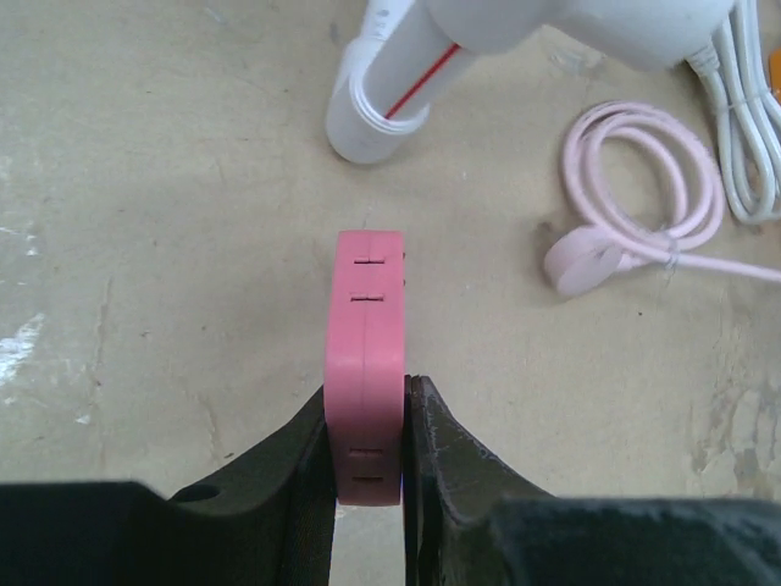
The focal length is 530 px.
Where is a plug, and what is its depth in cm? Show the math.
Location: (583, 261)
Edges: (552, 285), (608, 238)
Span in pixels = sqrt((608 - 552)^2 + (285 - 238)^2) = 73 px
Actual span ≈ 3.5 cm
Distance from the camera = focal length * actual span / span in pixels = 530 * 3.5 / 73 = 25.4 cm
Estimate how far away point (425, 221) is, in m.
0.257
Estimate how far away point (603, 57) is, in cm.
31.3
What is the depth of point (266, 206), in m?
0.226
